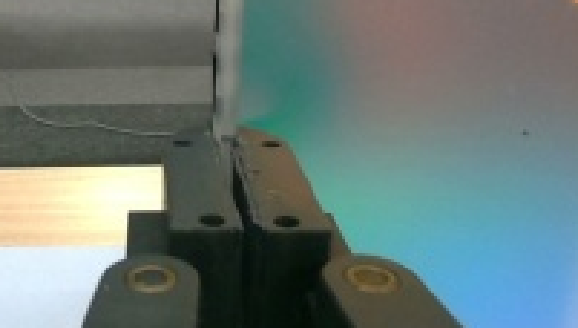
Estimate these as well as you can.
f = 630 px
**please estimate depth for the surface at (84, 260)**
342 millimetres.

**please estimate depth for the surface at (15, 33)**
1920 millimetres.

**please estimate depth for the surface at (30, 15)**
2030 millimetres.

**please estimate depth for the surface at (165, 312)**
64 millimetres.

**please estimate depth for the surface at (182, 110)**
1721 millimetres.

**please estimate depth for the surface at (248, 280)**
80 millimetres.

